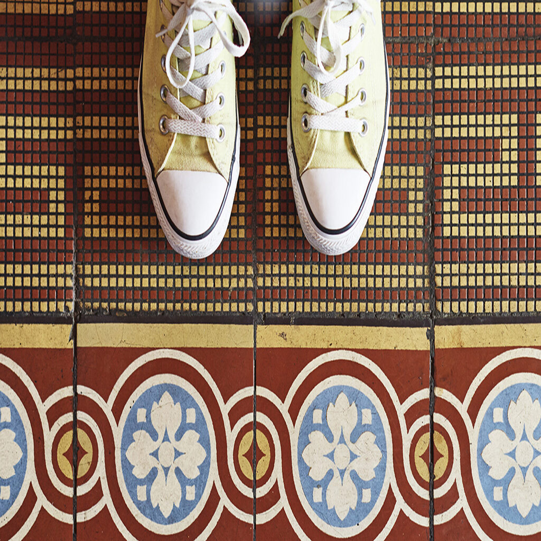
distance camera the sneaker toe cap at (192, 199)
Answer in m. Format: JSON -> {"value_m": 0.642}
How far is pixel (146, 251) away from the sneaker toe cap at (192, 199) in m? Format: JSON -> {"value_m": 0.090}
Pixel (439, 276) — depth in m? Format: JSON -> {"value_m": 0.702}
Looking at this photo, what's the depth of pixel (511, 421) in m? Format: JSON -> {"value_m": 0.699}
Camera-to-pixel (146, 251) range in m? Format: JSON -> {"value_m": 0.704}
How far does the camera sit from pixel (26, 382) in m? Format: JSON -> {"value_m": 0.703}
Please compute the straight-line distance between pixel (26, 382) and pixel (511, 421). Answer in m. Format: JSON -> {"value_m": 0.456}
